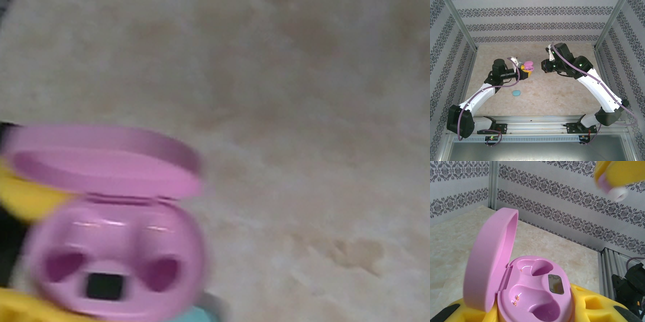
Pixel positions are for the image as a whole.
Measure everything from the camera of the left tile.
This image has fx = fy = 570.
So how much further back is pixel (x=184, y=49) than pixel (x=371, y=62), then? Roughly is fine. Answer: by 9 centimetres
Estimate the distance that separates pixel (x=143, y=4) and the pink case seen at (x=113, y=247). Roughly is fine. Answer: Around 50 centimetres, point to point.
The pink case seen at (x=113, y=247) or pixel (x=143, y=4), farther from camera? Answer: pixel (x=143, y=4)
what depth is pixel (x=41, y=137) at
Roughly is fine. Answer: Depth: 16 centimetres.
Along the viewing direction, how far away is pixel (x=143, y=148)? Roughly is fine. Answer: The depth is 15 centimetres.
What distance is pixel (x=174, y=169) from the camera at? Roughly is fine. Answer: Maybe 16 centimetres.
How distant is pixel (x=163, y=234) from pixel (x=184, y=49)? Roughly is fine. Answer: They're about 44 centimetres apart.
